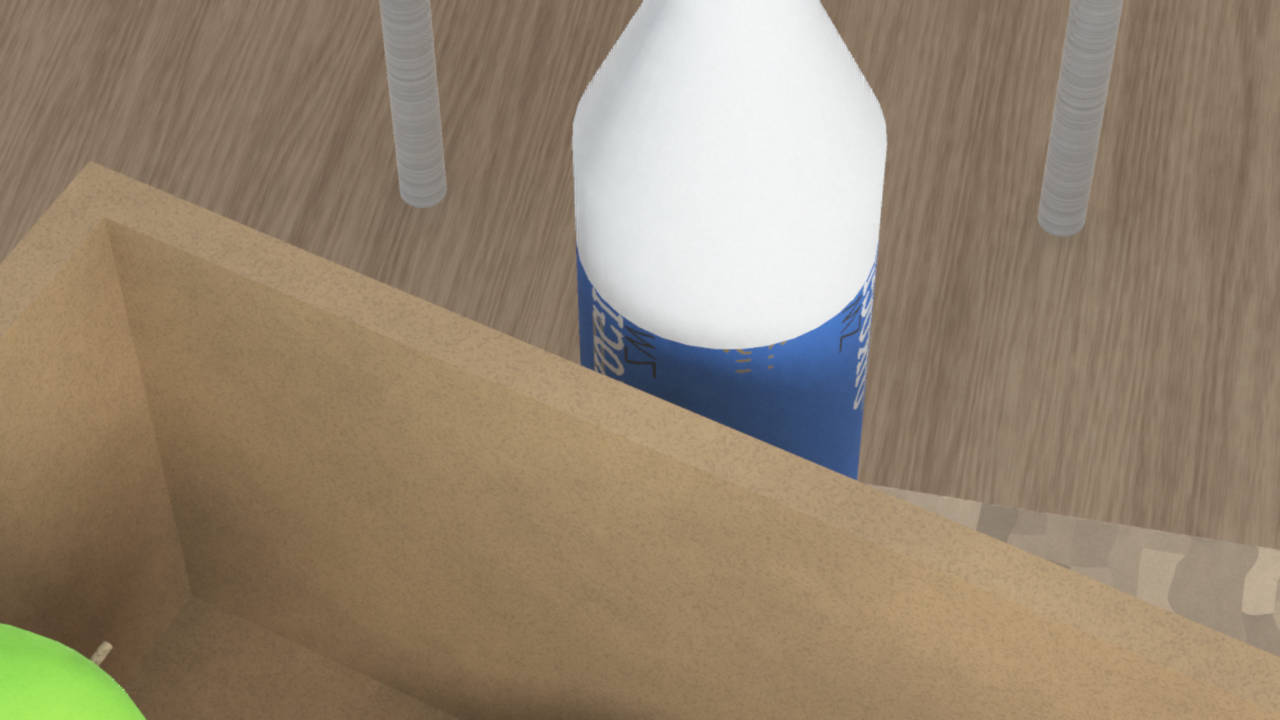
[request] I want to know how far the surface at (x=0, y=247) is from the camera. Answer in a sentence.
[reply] That's 1.72 m.
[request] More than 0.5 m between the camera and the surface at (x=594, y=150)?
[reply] Yes
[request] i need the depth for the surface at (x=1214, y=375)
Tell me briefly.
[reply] About 1.65 m.
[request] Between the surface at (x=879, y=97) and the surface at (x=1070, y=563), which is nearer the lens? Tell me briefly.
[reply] Should be the surface at (x=1070, y=563).
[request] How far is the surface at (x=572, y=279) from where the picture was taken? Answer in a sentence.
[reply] It's 1.70 m away.
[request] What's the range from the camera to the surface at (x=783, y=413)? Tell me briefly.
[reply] Somewhere near 0.73 m.
